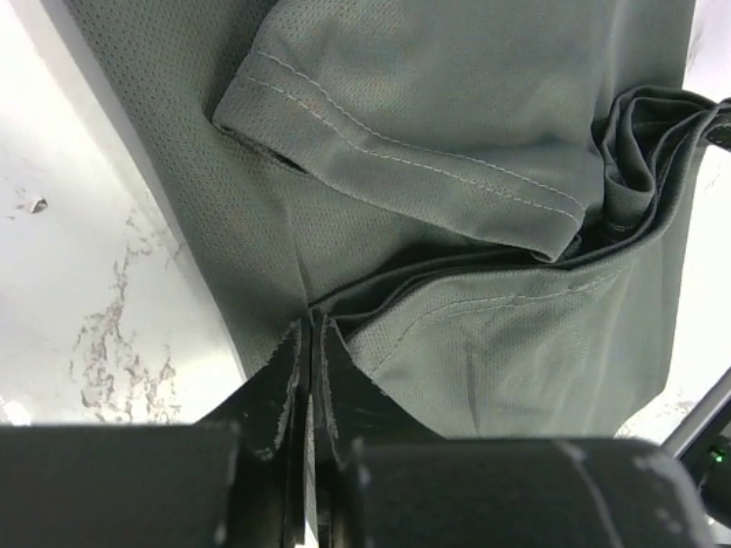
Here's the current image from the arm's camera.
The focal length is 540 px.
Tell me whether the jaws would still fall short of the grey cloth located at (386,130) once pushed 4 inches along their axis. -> No
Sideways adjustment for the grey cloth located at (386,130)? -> Best guess: 2.1 centimetres to the right.
